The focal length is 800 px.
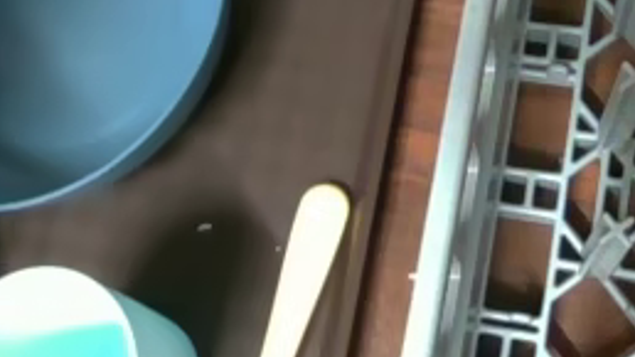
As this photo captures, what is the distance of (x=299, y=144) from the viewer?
0.37 m

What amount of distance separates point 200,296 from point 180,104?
8.6cm

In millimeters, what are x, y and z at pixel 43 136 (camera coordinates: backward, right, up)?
(-405, -132, 20)

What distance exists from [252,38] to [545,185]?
0.16 m

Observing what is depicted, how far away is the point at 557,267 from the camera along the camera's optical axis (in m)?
0.32

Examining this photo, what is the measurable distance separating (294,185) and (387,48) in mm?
78

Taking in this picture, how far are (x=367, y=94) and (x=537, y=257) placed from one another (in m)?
0.11

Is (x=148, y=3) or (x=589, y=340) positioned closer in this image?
(x=589, y=340)

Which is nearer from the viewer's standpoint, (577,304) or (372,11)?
(577,304)

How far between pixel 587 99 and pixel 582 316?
0.09 meters

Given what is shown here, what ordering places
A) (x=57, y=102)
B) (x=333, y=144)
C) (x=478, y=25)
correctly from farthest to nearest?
(x=57, y=102), (x=333, y=144), (x=478, y=25)

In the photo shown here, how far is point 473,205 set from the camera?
0.29 m

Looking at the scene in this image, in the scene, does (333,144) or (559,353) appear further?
(333,144)

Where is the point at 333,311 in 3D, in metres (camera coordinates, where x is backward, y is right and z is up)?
(-0.345, 0.008, -0.057)

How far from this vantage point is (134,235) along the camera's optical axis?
1.255 ft

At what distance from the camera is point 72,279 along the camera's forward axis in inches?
11.64

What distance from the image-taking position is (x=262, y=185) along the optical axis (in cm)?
37.2

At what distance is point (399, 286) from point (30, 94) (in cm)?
21.0

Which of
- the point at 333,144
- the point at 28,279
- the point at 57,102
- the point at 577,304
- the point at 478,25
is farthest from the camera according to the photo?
the point at 57,102

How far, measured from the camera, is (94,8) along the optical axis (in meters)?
0.42

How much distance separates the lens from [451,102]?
26.0cm

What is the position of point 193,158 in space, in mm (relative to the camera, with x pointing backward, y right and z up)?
(-385, -57, 9)

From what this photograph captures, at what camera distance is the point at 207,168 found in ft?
1.25
